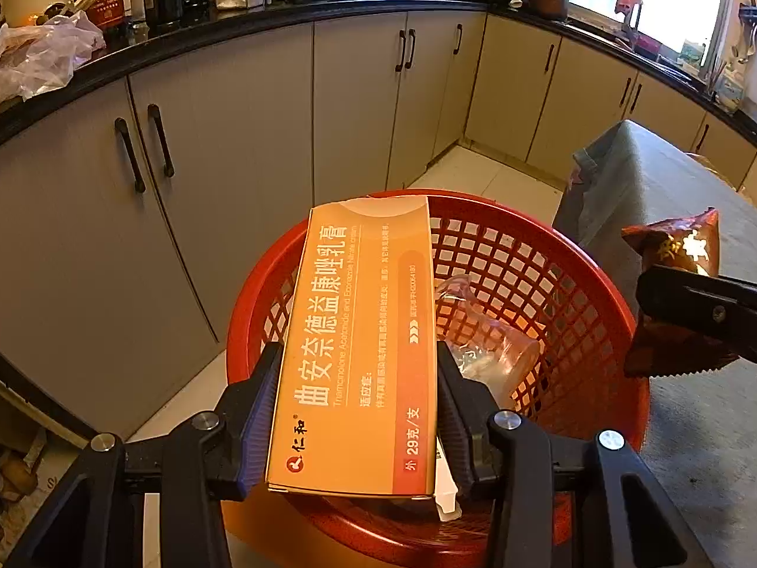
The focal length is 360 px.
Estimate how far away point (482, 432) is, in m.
0.076
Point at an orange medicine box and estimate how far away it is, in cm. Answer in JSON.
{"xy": [357, 389], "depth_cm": 9.9}
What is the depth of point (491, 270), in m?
0.245
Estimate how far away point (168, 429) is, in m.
0.747
